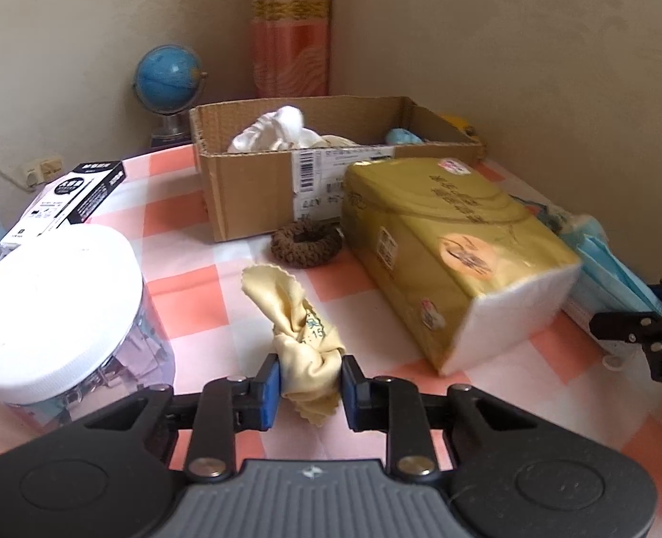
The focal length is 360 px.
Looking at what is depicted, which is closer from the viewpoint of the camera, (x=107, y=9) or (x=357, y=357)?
(x=357, y=357)

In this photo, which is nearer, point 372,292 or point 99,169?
point 372,292

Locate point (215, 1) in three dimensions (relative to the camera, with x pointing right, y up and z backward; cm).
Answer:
(-35.7, 87.1, -85.6)

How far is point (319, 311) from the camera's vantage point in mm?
208

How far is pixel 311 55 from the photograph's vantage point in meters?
0.743

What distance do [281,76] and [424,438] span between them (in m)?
0.846

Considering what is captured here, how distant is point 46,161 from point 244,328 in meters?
1.247

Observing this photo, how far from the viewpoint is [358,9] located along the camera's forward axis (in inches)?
23.71

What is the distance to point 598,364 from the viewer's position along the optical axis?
18.2cm

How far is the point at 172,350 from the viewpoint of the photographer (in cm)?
17.5

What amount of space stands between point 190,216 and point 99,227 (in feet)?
0.442

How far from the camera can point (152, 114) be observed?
100.7cm

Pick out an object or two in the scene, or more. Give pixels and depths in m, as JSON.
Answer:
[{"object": "crumpled yellow cloth", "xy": [304, 334], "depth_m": 0.146}, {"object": "checked table", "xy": [192, 308], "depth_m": 0.204}]

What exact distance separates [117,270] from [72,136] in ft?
3.901

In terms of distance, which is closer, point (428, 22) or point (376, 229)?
point (376, 229)

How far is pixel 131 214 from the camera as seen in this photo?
0.284 metres

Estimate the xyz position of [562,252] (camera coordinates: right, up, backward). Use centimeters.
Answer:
(13.2, 1.0, -17.1)

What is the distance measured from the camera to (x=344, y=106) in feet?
1.128
